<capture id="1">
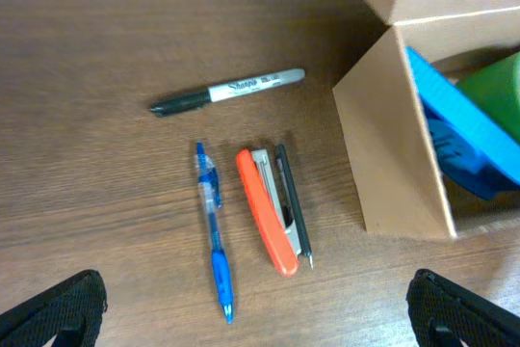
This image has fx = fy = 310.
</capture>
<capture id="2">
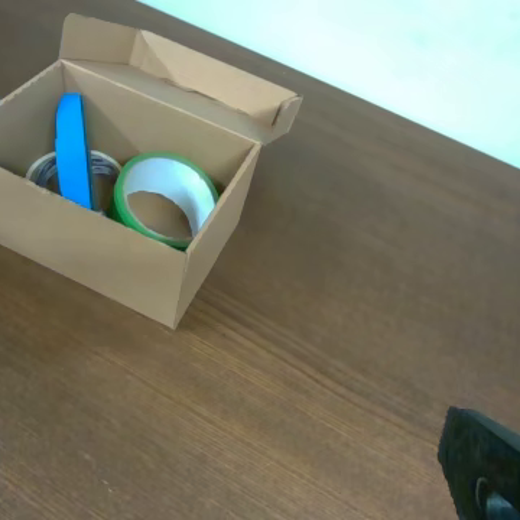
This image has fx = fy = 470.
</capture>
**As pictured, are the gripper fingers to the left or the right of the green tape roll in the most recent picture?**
right

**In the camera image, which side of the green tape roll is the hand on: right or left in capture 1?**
left

